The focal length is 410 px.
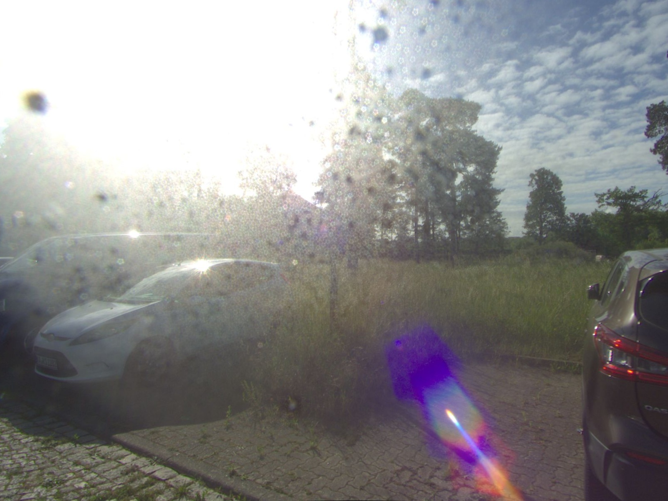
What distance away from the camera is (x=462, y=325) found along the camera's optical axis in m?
6.74

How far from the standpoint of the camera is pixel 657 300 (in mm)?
2027

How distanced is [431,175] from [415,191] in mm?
4559

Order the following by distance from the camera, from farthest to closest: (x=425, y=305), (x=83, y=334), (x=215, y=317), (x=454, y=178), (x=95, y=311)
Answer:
(x=454, y=178)
(x=425, y=305)
(x=215, y=317)
(x=95, y=311)
(x=83, y=334)

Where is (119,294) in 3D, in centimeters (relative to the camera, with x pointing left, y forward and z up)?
(313, 613, -63)

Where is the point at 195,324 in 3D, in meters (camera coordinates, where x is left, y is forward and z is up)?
(1.88, 5.65, -0.96)

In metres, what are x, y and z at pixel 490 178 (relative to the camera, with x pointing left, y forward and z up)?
(-17.83, 45.90, 7.94)

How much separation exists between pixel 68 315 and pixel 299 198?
195 ft

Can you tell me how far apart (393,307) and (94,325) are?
3642 mm

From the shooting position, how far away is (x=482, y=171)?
156 ft

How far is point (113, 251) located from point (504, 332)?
7019 millimetres

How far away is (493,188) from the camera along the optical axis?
4465cm

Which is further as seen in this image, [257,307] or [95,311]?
[257,307]

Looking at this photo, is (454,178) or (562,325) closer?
(562,325)

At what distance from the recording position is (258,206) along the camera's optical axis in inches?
2772

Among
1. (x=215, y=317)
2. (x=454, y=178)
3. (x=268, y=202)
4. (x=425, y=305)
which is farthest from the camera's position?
(x=268, y=202)

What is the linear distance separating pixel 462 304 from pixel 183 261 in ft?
17.4

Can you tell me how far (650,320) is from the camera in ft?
6.77

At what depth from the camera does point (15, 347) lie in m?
6.11

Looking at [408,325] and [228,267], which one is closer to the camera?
[408,325]

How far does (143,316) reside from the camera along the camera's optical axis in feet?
16.9

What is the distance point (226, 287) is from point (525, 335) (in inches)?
189

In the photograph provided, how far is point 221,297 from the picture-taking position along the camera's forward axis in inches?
240
